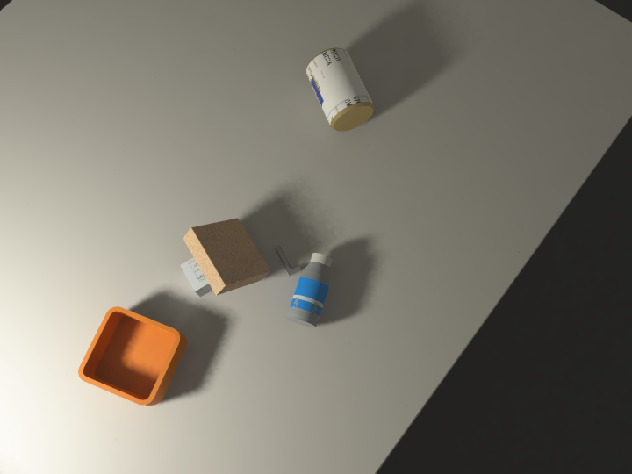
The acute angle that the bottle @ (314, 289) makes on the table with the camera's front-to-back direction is 17 degrees.
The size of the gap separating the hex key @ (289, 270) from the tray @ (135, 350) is 172mm.
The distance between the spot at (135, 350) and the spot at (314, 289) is 270mm.
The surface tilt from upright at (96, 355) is 1 degree.
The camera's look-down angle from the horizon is 73 degrees.
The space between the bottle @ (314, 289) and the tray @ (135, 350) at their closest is 146mm.
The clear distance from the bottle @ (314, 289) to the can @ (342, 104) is 203mm.
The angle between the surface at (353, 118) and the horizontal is 90 degrees.
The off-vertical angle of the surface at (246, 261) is 48 degrees.
